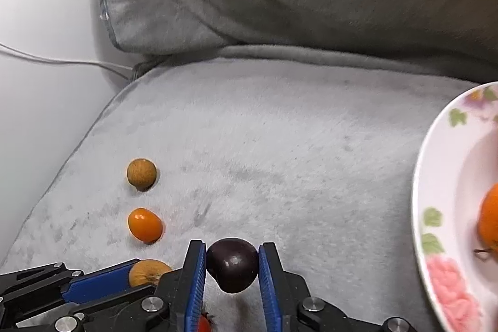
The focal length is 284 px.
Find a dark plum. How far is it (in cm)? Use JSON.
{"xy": [233, 264], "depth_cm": 11.5}
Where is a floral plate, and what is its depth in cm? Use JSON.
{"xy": [447, 302], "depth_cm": 8.0}
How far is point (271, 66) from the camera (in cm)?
27.2
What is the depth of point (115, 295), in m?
0.13
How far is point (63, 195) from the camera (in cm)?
31.5
